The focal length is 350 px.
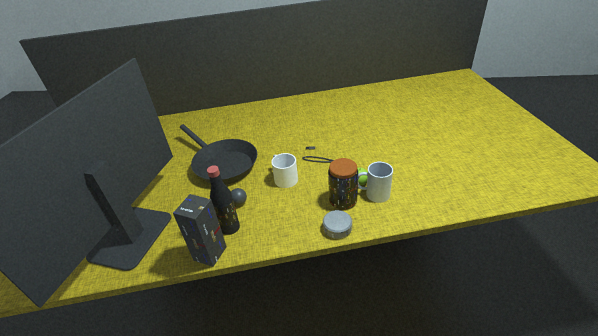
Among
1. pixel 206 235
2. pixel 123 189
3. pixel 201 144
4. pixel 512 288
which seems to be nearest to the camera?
pixel 206 235

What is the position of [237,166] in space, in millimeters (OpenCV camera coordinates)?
(-224, -6, 1303)

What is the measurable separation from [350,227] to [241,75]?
36.26 inches

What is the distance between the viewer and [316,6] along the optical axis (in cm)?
146.6

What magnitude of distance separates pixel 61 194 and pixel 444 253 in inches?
69.55

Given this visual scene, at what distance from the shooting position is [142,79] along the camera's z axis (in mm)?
1043

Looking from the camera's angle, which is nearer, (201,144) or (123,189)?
(123,189)

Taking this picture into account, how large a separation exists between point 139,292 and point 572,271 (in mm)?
2217

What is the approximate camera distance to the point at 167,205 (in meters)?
1.178

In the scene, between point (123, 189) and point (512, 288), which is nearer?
point (123, 189)

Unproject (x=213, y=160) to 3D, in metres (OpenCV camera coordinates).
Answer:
(-0.325, -0.029, 1.343)

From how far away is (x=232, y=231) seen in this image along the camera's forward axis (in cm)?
105.1

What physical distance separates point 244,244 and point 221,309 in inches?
35.72

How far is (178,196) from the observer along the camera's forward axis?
3.961 ft

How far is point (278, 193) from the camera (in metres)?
1.181

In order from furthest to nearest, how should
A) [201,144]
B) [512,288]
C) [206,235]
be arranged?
1. [512,288]
2. [201,144]
3. [206,235]

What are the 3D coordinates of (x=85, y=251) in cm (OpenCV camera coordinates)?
(-55.1, 21.6, 91.4)

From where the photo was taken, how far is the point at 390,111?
1.520m

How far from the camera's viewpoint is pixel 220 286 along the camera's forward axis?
1861 mm

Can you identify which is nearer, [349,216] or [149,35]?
[349,216]

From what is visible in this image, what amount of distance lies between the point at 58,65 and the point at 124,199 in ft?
2.713

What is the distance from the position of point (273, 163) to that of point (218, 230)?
0.328m

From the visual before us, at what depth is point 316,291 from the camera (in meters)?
1.797
